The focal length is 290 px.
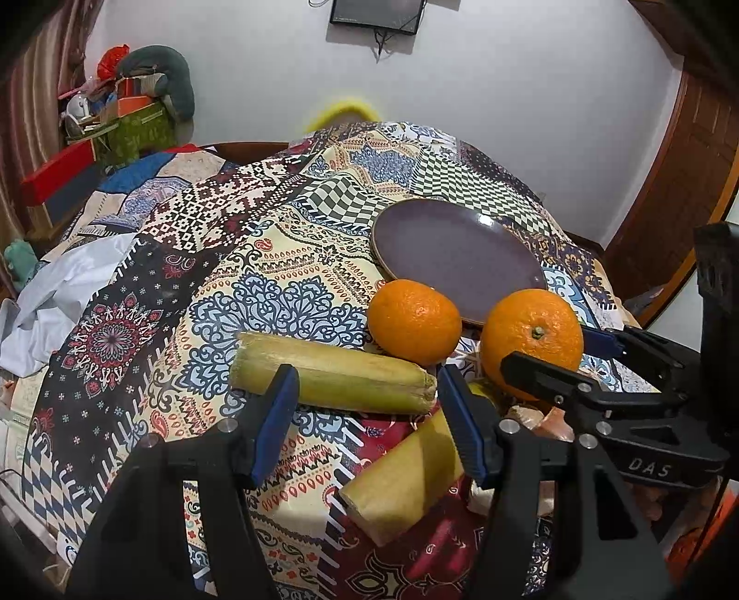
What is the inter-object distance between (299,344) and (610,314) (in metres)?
0.408

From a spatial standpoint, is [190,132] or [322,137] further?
[190,132]

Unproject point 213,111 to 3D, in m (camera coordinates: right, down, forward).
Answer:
(-0.826, -0.998, 1.097)

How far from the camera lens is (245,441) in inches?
2.67

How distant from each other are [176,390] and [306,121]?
1472mm

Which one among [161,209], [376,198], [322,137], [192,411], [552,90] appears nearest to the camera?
[192,411]

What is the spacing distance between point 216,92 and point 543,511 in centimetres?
173.5

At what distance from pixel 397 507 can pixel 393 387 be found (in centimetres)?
6.5

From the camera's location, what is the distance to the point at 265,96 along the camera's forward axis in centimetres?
109.2

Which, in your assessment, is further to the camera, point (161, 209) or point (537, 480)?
point (161, 209)

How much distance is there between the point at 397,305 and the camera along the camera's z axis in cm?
16.7

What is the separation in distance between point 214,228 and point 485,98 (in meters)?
1.496

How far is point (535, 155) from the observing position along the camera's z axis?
1.329 meters

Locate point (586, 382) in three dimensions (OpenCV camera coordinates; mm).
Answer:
(96, 37, 96)

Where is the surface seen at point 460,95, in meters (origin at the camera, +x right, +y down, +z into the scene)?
(0.463, -1.034, 1.118)

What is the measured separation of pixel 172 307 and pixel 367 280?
173mm

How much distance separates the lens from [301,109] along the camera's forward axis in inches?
45.99

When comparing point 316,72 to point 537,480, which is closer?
point 537,480

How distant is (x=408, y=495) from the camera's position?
100 mm

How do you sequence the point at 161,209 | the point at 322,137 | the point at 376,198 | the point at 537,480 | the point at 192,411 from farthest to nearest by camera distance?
1. the point at 322,137
2. the point at 376,198
3. the point at 161,209
4. the point at 192,411
5. the point at 537,480

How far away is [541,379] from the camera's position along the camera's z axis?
11.2 centimetres

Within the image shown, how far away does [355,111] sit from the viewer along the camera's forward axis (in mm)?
1196

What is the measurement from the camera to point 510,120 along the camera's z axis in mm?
1189
